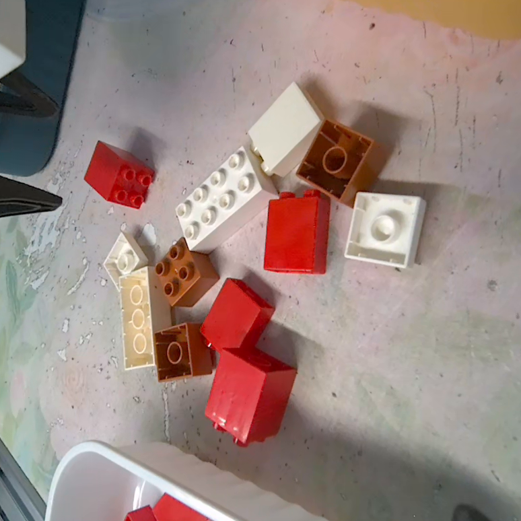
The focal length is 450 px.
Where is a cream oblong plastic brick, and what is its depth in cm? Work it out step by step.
Pixel: (234, 194)
Edge pixels: (183, 235), (262, 170)
Apparent size = √((262 − 183)² + (235 − 170)²) = 102 px
Actual size ≈ 6.5 cm
Distance = focal length × actual size / apparent size = 450 × 6.5 / 102 = 28.7 cm
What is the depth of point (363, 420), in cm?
23.3
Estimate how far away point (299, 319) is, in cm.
26.2
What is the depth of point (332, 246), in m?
0.254
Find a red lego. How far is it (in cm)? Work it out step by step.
Pixel: (118, 175)
Edge pixels: (89, 165), (148, 187)
Apparent size = √((148 − 89)² + (187 − 165)²) = 63 px
Actual size ≈ 4.6 cm
Distance = focal length × actual size / apparent size = 450 × 4.6 / 63 = 32.9 cm
